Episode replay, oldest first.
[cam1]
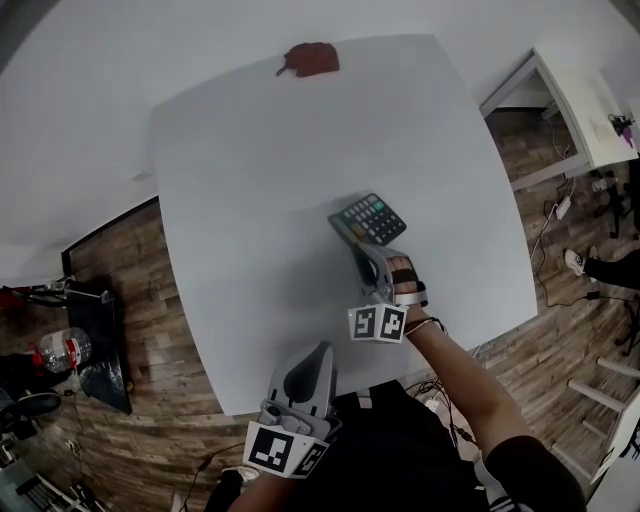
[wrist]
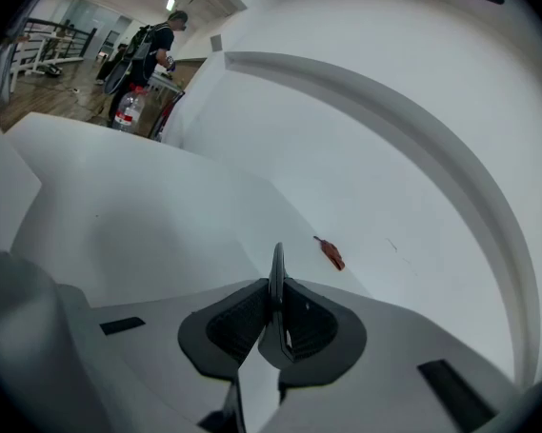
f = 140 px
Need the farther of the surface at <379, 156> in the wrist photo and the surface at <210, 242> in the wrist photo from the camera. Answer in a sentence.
I think the surface at <379, 156> in the wrist photo.
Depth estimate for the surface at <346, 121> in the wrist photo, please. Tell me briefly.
Around 21.0 inches.
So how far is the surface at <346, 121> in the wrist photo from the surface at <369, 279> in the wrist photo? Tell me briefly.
About 27.4 inches, straight-line.
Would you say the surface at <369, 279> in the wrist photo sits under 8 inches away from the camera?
No
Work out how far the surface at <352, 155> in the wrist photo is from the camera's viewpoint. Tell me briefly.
21.0 inches or so.
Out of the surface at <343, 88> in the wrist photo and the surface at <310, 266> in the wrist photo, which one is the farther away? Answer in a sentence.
The farther one is the surface at <343, 88> in the wrist photo.
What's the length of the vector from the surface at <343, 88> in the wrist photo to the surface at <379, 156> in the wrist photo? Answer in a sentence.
That's roughly 15.8 inches.
